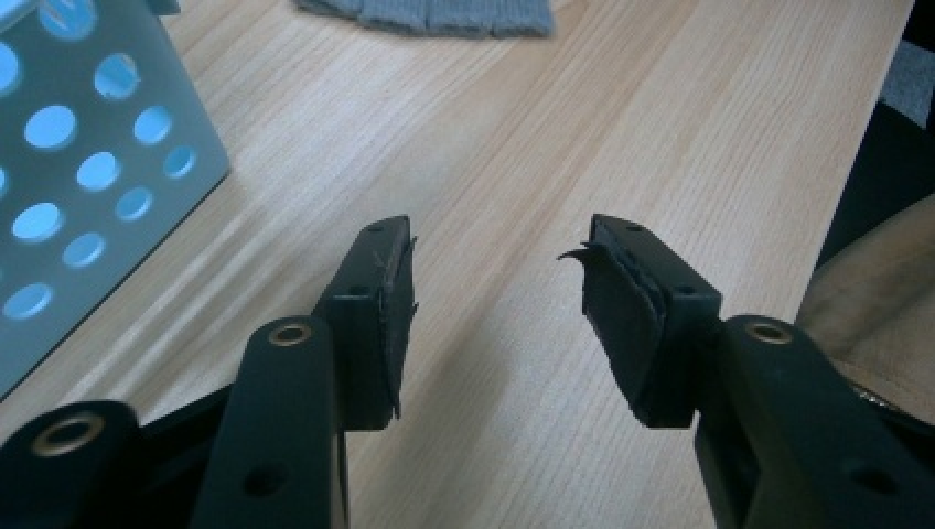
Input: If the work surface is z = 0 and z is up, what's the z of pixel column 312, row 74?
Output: 0 mm.
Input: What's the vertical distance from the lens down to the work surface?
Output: 135 mm.
